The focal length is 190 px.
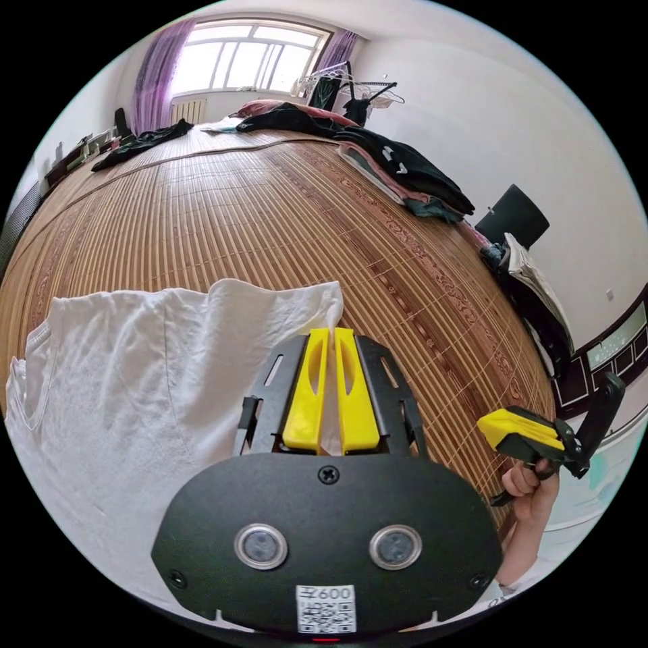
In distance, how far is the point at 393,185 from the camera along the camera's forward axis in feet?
1.026

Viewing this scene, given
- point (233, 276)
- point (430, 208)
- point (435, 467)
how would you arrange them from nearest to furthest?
point (435, 467)
point (233, 276)
point (430, 208)

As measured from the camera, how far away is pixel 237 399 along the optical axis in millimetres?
130

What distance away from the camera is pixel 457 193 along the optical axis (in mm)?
345

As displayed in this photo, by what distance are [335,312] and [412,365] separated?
3.89 inches

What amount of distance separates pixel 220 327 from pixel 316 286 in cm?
10.1

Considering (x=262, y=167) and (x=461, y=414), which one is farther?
(x=262, y=167)

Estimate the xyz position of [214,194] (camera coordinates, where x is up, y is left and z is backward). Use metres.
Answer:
(0.210, 0.177, -0.218)

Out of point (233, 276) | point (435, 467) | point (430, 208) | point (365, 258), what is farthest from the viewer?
point (430, 208)

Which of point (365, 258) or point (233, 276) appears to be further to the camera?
point (365, 258)

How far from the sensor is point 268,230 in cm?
21.6

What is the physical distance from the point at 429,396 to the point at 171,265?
0.309 m

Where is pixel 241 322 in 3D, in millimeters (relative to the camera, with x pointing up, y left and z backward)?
(6, 76, -156)

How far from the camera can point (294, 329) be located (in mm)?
169

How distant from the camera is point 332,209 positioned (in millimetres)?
270

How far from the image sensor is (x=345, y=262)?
229mm

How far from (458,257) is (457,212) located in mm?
224

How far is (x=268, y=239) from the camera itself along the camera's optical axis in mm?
209

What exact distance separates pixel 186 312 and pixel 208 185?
0.251 metres

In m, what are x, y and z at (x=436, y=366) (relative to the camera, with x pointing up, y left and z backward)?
(-0.042, -0.125, -0.197)

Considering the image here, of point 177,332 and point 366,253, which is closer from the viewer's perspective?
point 177,332

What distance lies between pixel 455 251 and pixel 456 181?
2.094 metres

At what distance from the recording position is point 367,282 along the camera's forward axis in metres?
0.224
